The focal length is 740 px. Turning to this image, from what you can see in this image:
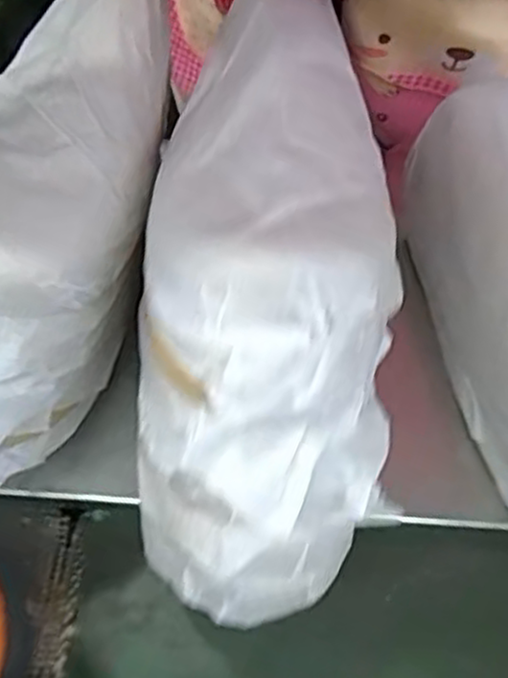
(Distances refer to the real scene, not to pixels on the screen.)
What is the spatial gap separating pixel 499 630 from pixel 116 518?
19.7cm

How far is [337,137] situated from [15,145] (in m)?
0.137

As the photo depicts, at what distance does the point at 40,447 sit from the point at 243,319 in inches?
5.83

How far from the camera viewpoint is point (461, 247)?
35.2cm

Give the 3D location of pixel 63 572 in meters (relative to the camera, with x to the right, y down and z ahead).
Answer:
(-0.094, 0.113, 0.390)

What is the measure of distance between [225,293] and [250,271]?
1.1 cm

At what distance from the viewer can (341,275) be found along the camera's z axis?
0.802ft

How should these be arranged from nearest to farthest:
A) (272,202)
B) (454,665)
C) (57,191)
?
(272,202) < (57,191) < (454,665)

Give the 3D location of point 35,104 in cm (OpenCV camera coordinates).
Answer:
(-9.8, -10.6, 32.4)

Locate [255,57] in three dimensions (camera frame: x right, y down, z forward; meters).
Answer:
(0.001, -0.128, 0.321)

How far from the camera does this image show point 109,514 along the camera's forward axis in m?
0.401

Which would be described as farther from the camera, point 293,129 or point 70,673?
point 70,673

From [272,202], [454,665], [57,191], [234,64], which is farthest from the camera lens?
[454,665]

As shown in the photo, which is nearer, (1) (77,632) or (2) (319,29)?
(2) (319,29)

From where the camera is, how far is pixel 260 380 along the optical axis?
0.252 m

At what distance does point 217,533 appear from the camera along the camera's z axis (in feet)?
0.977

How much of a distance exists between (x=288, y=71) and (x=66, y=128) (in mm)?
100

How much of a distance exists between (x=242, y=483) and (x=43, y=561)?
0.539 ft

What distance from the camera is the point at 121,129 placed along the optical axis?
0.326 metres

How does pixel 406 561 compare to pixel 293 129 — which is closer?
pixel 293 129

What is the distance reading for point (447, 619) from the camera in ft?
1.228

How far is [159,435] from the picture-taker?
301mm

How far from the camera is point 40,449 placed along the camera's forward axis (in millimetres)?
351
